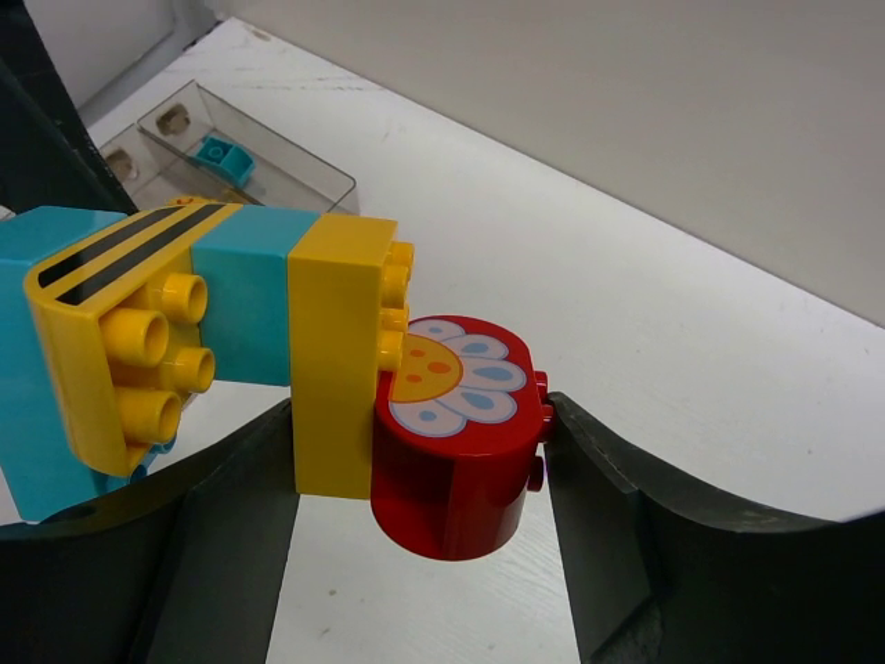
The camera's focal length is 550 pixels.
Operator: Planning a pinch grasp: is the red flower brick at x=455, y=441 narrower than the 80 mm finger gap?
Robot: Yes.
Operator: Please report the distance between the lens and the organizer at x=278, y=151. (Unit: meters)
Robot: 0.579 m.
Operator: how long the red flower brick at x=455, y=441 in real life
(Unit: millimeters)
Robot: 65 mm.
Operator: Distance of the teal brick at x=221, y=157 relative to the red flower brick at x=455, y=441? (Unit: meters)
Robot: 0.544 m.
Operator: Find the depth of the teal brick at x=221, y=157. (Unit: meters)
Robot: 0.561 m.
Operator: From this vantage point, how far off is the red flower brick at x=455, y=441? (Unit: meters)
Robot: 0.114 m.
